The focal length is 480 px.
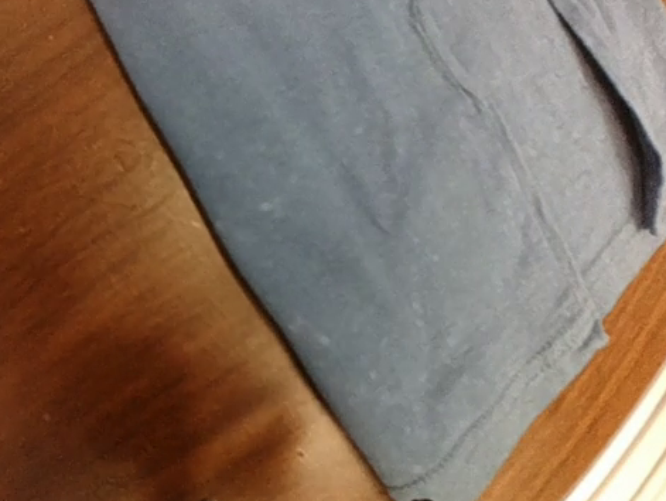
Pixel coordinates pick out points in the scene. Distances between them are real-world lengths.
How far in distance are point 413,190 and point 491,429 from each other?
8.2 centimetres

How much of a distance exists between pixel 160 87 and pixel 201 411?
3.63 inches

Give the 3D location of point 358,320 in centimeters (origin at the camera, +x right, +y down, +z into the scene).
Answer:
(0.7, 2.0, 13.3)

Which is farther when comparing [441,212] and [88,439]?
[441,212]

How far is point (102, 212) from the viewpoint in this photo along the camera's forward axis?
0.120 m

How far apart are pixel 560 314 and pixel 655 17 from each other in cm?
20.0

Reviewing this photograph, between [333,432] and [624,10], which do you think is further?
[624,10]

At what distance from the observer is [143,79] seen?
12.3 centimetres

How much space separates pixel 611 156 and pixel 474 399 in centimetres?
12.6

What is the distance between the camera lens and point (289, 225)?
128 mm

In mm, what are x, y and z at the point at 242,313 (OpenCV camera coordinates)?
(-25, 18, 130)

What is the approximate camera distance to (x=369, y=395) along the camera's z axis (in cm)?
13.0

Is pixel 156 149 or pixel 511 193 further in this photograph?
pixel 511 193

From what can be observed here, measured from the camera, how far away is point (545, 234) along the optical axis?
16.4 cm

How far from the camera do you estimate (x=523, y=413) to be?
0.497 ft

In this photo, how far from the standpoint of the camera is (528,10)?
176 mm

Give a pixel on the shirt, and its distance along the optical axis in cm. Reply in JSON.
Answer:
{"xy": [413, 177], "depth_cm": 14.7}

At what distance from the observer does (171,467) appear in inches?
4.72
